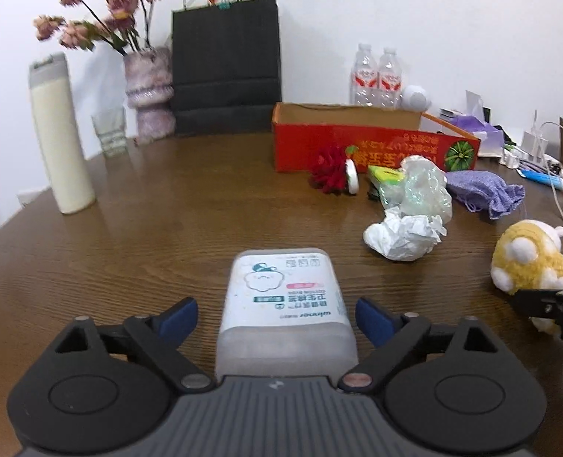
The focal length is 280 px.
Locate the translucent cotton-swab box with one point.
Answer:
[285, 310]

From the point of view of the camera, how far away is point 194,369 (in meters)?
0.06

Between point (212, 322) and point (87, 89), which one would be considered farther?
point (87, 89)

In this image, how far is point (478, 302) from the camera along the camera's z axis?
170mm

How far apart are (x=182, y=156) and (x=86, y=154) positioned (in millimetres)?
583

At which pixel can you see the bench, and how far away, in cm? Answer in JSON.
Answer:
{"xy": [168, 225], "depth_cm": 27.4}

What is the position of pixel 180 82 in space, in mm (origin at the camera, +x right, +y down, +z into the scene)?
(-233, -341, 549)

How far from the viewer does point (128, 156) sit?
51.5 cm

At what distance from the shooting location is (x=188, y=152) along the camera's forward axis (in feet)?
1.63

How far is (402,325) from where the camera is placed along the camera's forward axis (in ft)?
0.32

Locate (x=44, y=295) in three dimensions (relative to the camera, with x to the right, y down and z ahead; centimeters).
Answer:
(-21.8, 6.1, 17.8)

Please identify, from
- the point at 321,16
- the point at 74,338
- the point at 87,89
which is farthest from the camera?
the point at 87,89

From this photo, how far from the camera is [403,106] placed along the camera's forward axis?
1.999ft

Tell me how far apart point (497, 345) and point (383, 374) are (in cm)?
4.4

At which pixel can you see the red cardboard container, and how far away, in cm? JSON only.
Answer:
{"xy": [372, 147], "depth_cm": 35.4}

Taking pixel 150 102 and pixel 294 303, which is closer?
pixel 294 303

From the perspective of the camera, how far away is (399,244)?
203 mm

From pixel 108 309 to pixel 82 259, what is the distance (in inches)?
3.53

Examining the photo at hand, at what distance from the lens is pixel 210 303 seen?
18.5 cm

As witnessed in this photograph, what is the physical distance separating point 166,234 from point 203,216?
46mm
